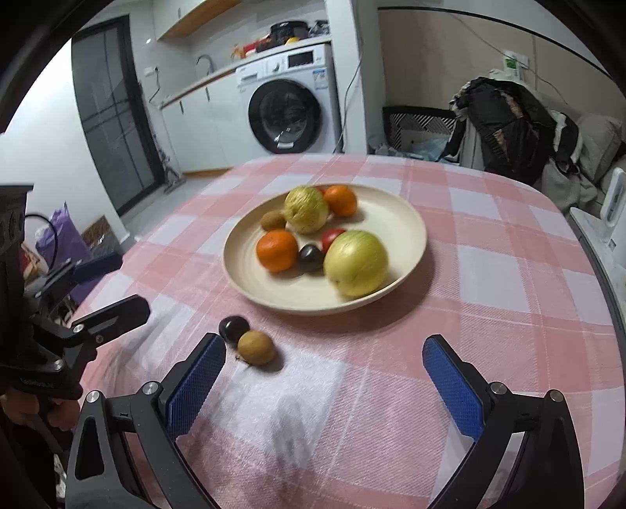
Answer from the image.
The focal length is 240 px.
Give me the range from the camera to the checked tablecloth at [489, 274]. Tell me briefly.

Roughly 7.4 inches from the viewpoint.

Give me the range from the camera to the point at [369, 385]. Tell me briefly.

Roughly 5.5 inches from the viewpoint.

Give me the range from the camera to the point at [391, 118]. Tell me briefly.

Roughly 51.1 inches from the viewpoint.

